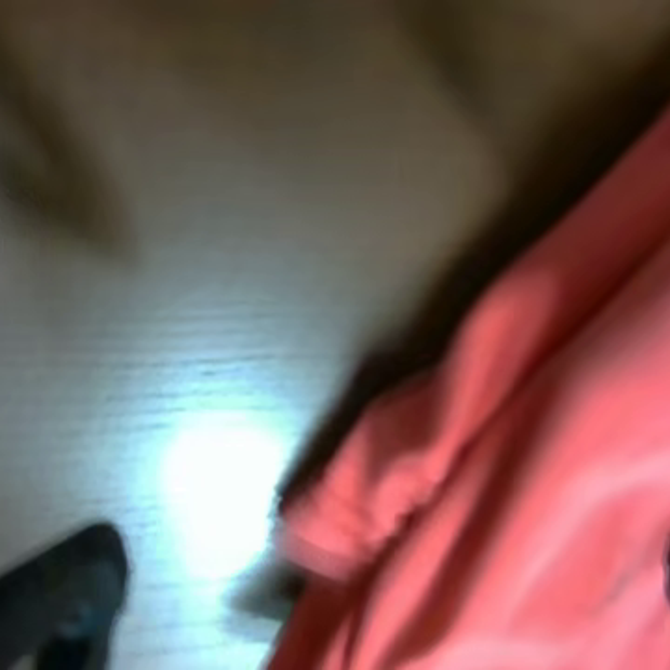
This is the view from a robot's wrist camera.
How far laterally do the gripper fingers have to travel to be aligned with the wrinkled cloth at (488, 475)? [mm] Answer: It's 22 mm to the right.
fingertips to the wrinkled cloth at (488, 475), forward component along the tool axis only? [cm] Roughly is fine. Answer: Still 4 cm.
